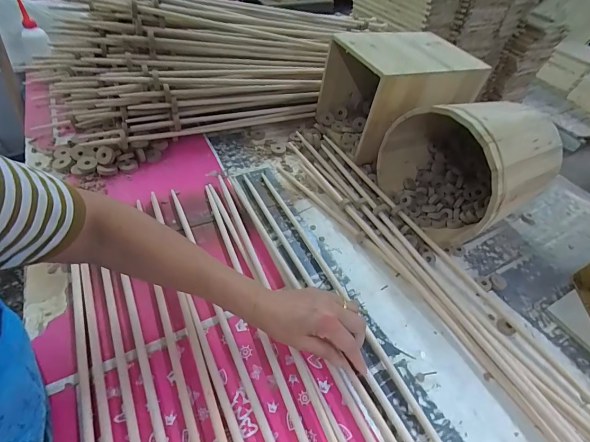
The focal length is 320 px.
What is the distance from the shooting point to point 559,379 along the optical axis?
0.437 meters

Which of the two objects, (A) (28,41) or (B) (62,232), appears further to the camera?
(A) (28,41)

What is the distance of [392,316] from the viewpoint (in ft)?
1.585

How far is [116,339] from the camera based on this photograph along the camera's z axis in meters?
0.417

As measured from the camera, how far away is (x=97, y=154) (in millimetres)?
629

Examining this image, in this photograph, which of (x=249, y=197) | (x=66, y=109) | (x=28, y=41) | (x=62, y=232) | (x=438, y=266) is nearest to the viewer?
(x=62, y=232)

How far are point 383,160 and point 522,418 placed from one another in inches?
17.12

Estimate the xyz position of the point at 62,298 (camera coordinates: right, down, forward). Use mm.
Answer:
(-331, 111, 449)

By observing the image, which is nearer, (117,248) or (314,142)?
(117,248)

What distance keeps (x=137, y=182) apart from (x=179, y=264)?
351 millimetres

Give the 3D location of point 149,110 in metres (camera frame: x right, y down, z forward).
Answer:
(-0.303, -0.230, 0.659)

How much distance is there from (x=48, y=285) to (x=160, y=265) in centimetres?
23.4

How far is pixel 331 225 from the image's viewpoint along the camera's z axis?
1.963 ft

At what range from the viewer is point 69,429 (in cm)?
35.4

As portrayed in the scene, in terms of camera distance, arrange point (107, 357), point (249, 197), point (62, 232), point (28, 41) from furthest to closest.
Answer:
point (28, 41)
point (249, 197)
point (107, 357)
point (62, 232)

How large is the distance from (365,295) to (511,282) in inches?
10.19

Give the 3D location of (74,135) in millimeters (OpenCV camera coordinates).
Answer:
(-484, -188, 695)

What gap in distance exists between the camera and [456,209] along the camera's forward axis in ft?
1.939

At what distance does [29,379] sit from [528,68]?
1.814 m

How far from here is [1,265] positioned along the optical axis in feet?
0.907

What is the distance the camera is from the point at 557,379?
0.437m

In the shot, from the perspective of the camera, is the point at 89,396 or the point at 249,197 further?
the point at 249,197

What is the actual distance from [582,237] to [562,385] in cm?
33.9
